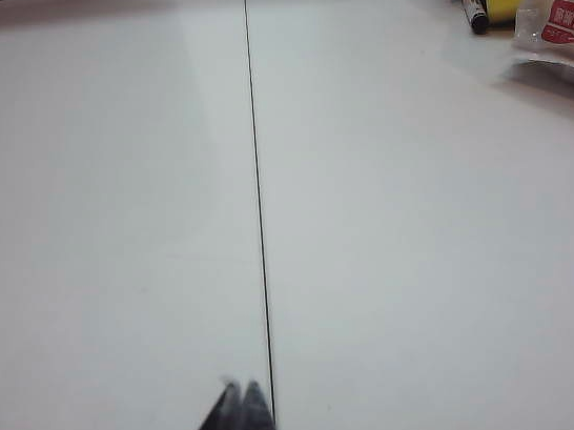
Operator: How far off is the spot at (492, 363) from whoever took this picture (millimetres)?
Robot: about 209 millimetres
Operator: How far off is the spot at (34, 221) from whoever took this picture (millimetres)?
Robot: about 299 millimetres
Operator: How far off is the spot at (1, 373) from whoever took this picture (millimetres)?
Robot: about 225 millimetres
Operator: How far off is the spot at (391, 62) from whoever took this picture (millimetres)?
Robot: about 416 millimetres
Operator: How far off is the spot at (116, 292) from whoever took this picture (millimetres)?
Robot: about 254 millimetres
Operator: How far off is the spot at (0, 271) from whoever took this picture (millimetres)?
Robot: about 271 millimetres
